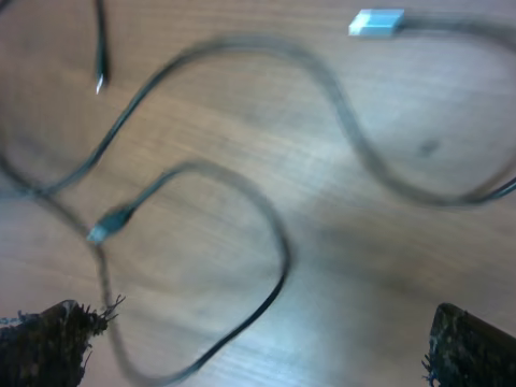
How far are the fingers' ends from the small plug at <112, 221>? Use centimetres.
25.3 cm, roughly.
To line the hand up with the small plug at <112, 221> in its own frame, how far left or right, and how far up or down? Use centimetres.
The gripper should go 13.6 cm to the left and 8.2 cm down.
